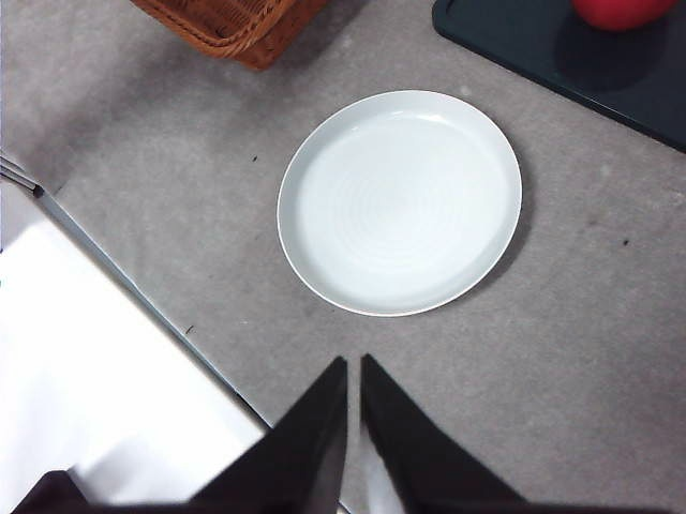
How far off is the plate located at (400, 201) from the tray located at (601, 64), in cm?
18.1 centimetres.
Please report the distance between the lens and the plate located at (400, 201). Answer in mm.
375 millimetres.
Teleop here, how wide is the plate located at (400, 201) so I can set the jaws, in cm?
18.4 centimetres.
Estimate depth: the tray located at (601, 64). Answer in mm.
364 millimetres.
